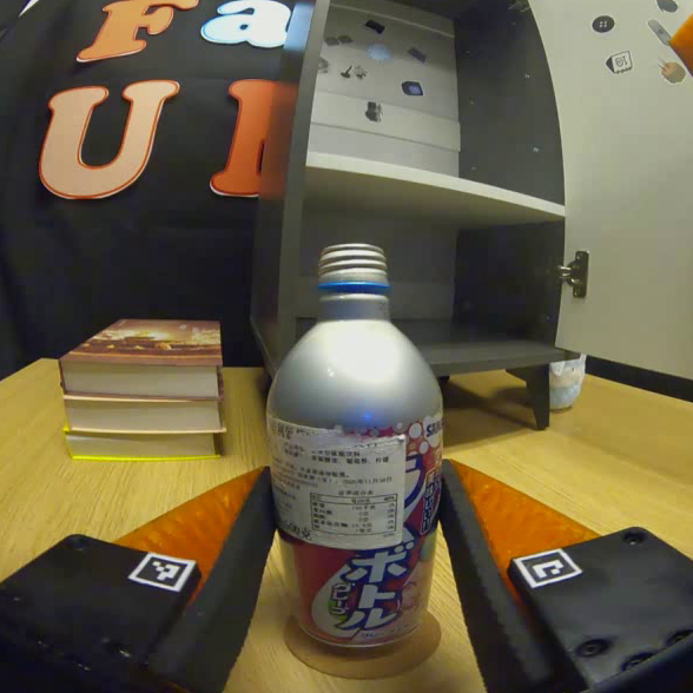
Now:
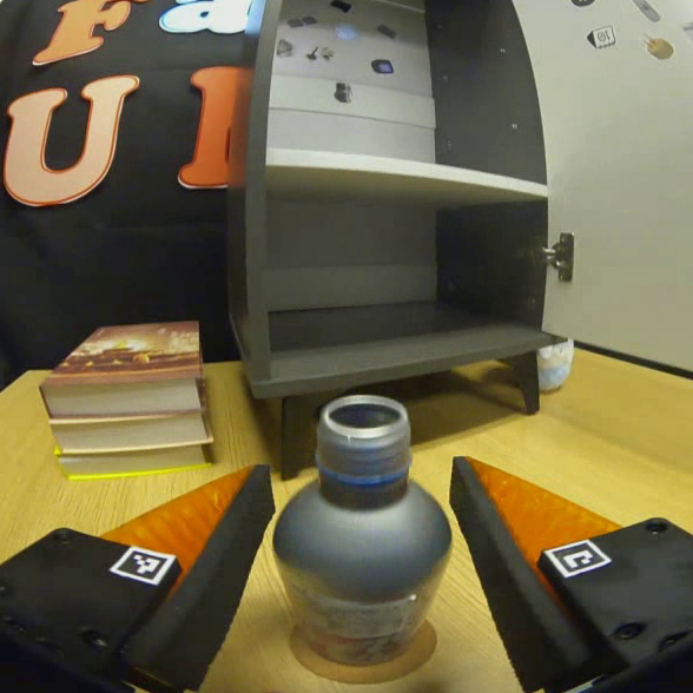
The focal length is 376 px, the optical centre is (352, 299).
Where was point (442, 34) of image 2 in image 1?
[470, 59]
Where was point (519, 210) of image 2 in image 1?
[537, 230]
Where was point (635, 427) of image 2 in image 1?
[643, 445]
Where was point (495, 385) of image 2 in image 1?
[506, 403]
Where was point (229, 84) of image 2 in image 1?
[265, 97]
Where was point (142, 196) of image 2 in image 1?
[174, 198]
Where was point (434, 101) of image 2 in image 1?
[459, 125]
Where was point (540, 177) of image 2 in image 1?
[558, 197]
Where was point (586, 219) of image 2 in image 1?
[601, 238]
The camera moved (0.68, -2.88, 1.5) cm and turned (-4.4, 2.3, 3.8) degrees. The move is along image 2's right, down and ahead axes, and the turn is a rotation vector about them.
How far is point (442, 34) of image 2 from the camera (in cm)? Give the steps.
Match in image 1: (470, 59)
Lens distortion: too large to triangulate
Estimated depth ~ 56.3 cm
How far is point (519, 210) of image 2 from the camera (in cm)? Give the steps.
Match in image 1: (537, 230)
Lens distortion: too large to triangulate
Estimated depth ~ 46.2 cm
